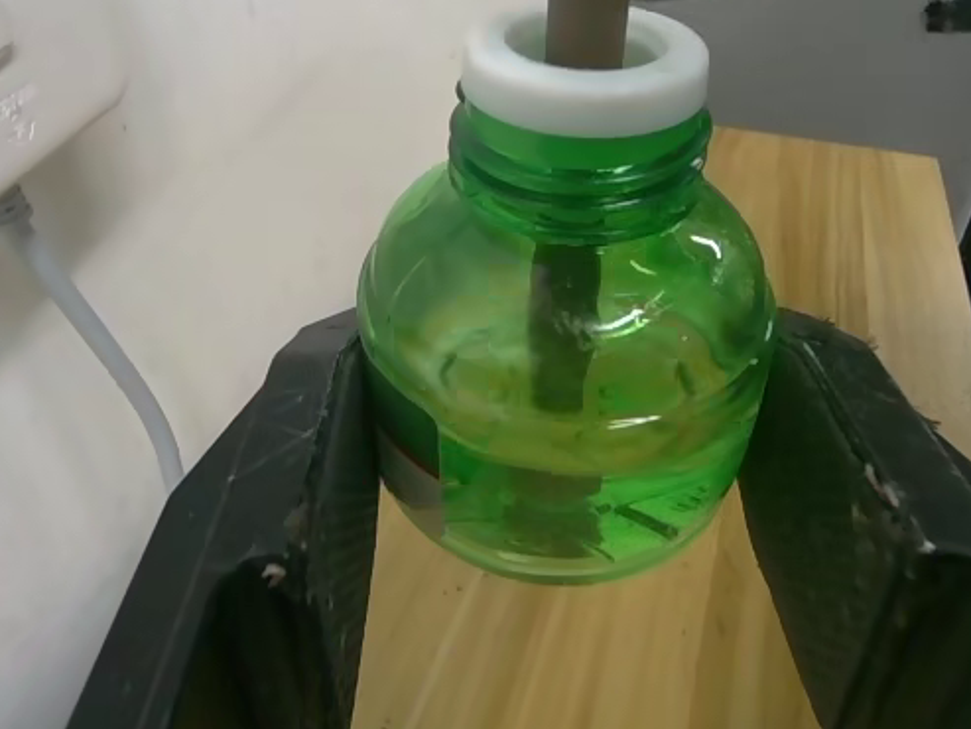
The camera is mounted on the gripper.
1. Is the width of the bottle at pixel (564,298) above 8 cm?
No.
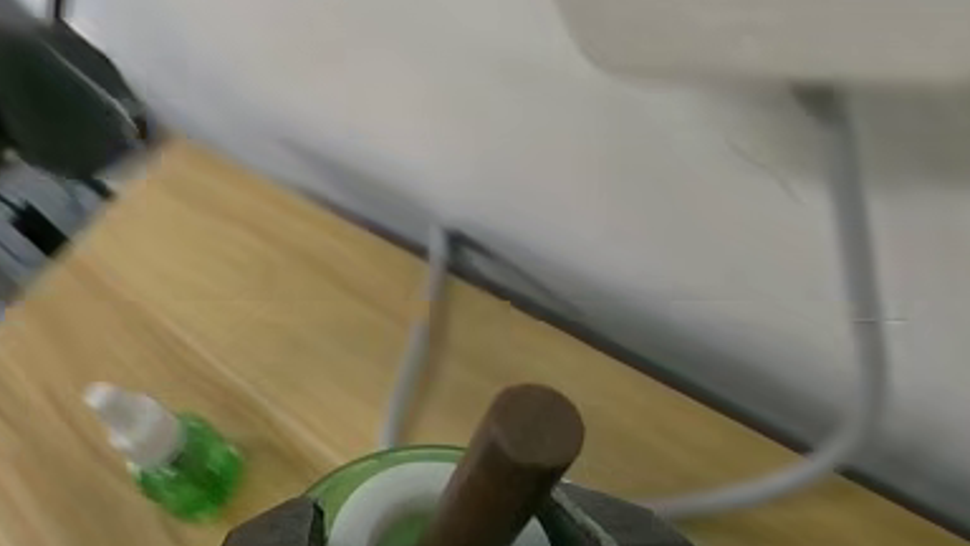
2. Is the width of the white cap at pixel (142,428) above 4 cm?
No.
